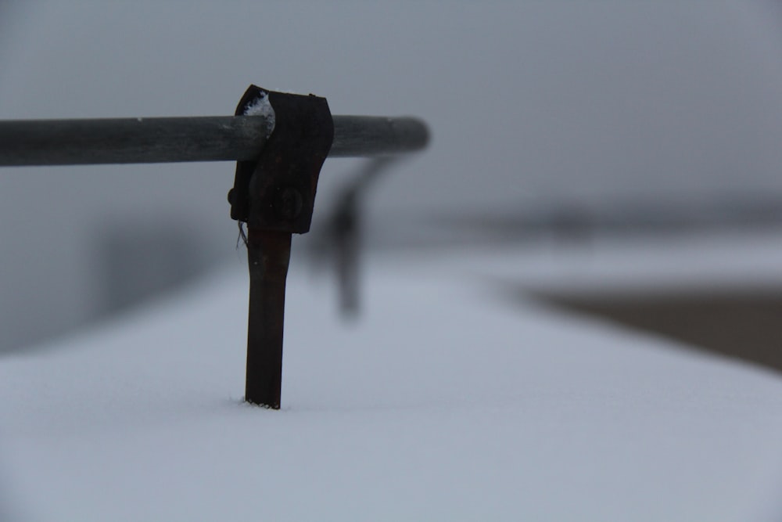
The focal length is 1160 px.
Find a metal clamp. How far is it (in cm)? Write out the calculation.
Position in the image: (275, 221)
Edges: (256, 402), (289, 95)
Size in pixels = √((289 − 256)² + (402 − 95)²) = 309 px
Real size ≈ 6.0 cm
Depth = focal length × real size ÷ size in pixels = 1160 × 6.0 ÷ 309 = 22.5 cm
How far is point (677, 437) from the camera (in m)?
0.209
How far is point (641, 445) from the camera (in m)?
0.206
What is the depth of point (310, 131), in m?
0.226
